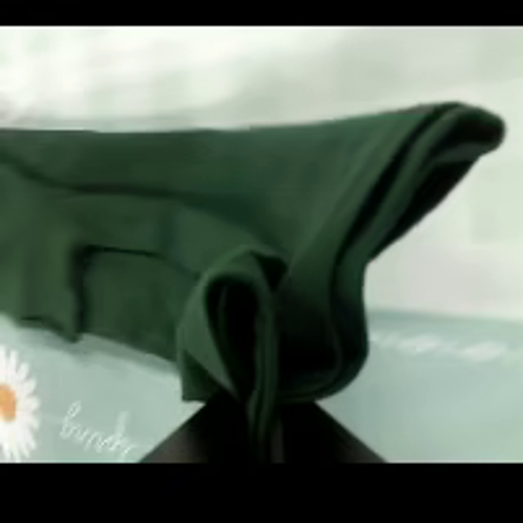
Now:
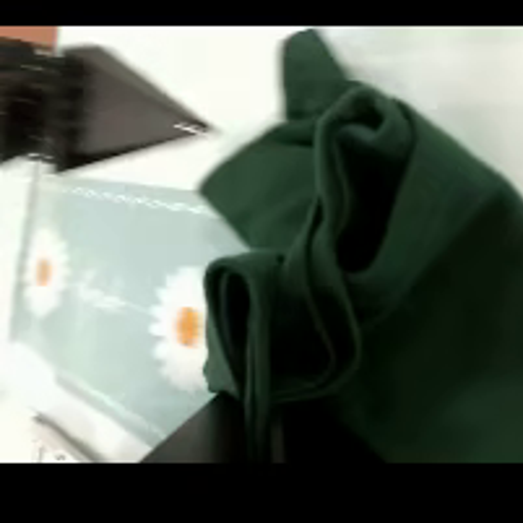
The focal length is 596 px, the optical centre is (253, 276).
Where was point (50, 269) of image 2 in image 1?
out of view
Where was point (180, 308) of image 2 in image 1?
[7, 387]
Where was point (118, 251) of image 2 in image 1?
out of view
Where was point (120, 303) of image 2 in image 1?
out of view
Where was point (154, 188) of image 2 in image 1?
out of view
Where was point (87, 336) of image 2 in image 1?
out of view
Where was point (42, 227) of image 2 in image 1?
out of view
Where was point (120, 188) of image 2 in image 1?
out of view
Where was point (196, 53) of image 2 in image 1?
out of view
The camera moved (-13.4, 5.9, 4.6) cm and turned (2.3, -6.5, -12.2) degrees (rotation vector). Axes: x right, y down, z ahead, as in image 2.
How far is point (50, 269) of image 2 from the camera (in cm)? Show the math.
Match in image 1: out of view, so can't triangulate
Depth ≈ 80.1 cm
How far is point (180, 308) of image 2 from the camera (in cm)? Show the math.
Match in image 1: (7, 387)
Lens distortion: small
Without the rotation = (7, 387) rotated by (-2.3, 6.5, 12.2) degrees = (62, 361)
Parallax in x = 62 - 180 = -118 px
Pixels from centre = 62 - 253 = -191 px
Depth = (focal length × move right - pixels from centre × move ahead) / parallax = (596 × (-13.4) - (-191) × 4.6) / (-118) = (-7986.4 - (-878.6)) / (-118) = -7107.8 / (-118) = 60.2 cm
